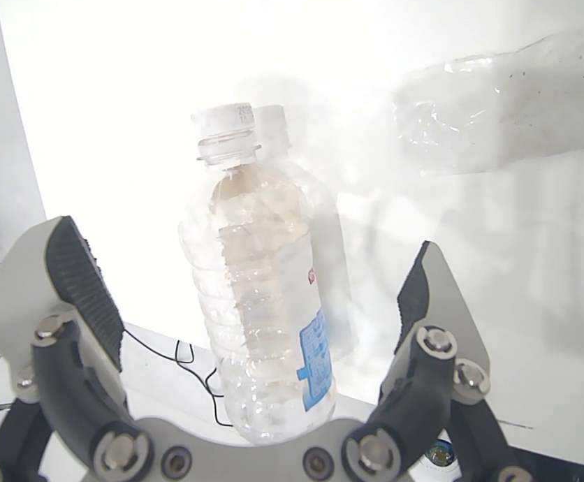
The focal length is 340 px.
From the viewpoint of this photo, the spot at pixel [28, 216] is 48.6 inches away.
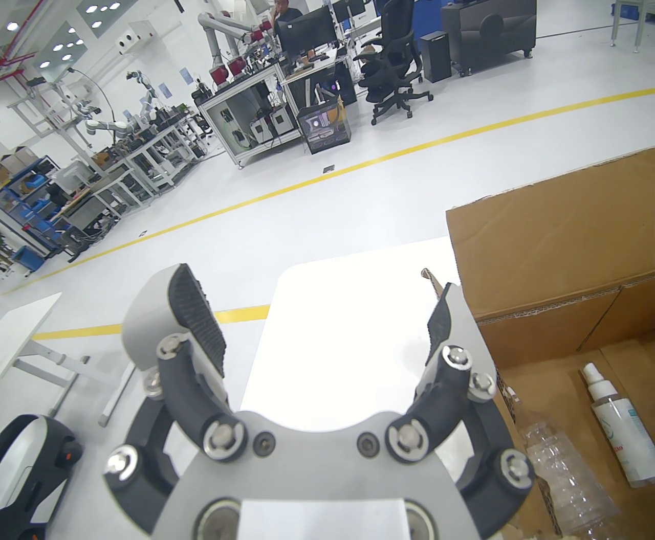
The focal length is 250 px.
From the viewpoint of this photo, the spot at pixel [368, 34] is 159.1 inches away.
